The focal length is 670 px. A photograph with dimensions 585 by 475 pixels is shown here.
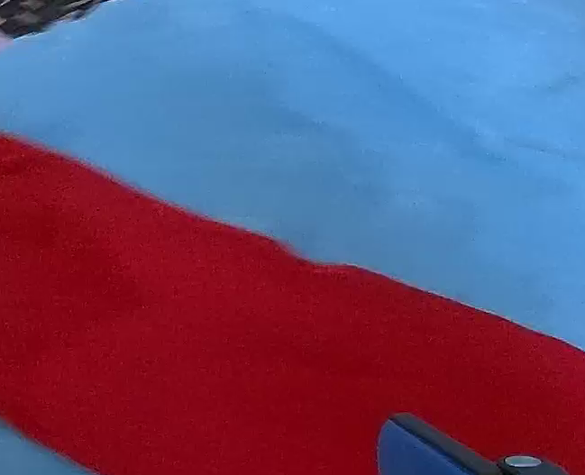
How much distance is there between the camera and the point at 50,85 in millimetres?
286

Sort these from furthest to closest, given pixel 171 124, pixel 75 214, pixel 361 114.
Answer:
pixel 361 114 > pixel 171 124 > pixel 75 214

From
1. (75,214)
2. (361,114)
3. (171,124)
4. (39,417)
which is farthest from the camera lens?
(361,114)

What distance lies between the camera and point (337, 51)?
14.48 inches

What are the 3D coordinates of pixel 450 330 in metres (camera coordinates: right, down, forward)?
(0.067, 0.038, 0.273)

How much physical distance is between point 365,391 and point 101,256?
0.111 meters

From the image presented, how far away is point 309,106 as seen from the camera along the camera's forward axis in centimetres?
33.1

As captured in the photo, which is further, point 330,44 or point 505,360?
point 330,44

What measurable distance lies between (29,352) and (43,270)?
0.033m

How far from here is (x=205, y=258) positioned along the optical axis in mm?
256

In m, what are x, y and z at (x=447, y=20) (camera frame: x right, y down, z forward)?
(0.112, -0.149, 0.441)

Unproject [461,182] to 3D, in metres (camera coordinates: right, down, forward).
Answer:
(0.089, -0.029, 0.341)

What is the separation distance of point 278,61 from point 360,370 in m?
0.172

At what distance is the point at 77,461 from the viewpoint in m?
0.196

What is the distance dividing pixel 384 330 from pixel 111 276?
108mm

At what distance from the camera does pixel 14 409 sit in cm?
19.8

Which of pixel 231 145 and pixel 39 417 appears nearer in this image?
pixel 39 417

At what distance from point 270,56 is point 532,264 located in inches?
6.72

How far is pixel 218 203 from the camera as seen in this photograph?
0.278 metres

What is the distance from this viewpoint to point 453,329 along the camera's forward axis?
27.5 cm

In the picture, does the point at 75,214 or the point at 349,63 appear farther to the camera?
the point at 349,63

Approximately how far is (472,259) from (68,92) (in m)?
0.202

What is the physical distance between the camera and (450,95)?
0.385 m
